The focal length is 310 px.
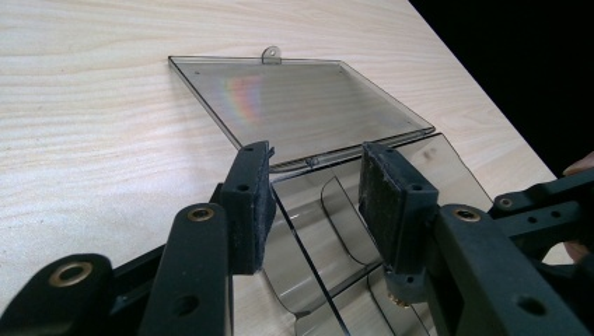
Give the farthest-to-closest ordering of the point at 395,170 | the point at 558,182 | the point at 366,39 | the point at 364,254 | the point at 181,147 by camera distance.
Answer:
the point at 366,39 → the point at 364,254 → the point at 181,147 → the point at 558,182 → the point at 395,170

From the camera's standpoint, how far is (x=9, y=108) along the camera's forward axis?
14.8 centimetres

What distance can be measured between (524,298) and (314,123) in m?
0.214

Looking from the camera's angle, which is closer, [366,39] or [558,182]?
[558,182]

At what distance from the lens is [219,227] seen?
7.0 centimetres

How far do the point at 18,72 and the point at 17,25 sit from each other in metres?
0.035

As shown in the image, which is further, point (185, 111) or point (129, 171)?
point (185, 111)

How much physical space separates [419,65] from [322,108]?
0.799ft

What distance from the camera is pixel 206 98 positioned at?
0.696 feet

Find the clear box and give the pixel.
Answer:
[329,231]

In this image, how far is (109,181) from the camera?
15.4 cm

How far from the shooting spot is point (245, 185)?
8.3 cm

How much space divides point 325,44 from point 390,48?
130 millimetres

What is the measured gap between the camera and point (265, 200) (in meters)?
0.096

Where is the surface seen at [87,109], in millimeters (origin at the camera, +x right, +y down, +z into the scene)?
(-116, -32, 167)

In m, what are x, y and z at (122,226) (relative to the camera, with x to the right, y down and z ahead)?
(-0.084, 0.028, 0.146)

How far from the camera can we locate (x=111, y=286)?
6.1 centimetres

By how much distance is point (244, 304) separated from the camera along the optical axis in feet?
0.506
